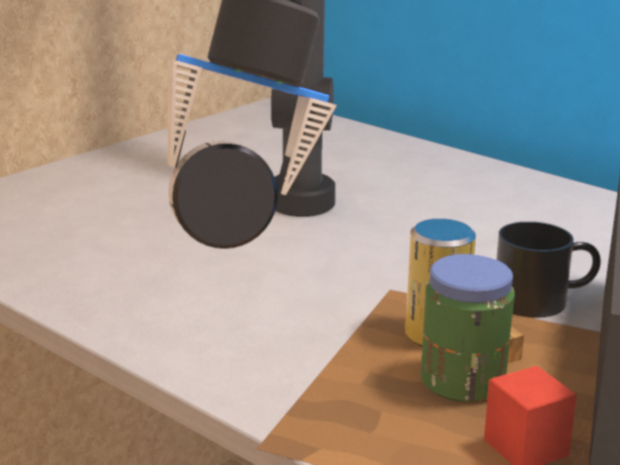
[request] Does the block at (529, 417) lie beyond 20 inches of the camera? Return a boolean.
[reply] True
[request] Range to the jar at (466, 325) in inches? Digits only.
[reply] 37.6
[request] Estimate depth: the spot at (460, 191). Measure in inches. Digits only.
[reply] 58.8
